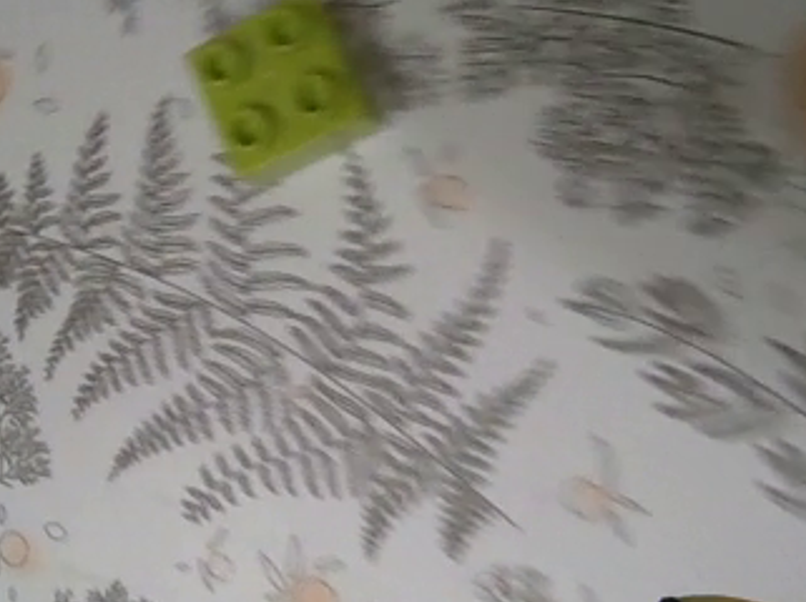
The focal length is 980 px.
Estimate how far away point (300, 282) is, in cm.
23.1
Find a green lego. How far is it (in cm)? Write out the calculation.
Location: (284, 94)
Edge pixels: (245, 20), (313, 160)
Apparent size = sqrt((313 - 245)^2 + (160 - 20)^2) = 156 px
Physical size ≈ 3.4 cm
Depth = focal length * physical size / apparent size = 980 * 3.4 / 156 = 21.4 cm
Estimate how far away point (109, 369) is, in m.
0.246
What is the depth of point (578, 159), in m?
0.212
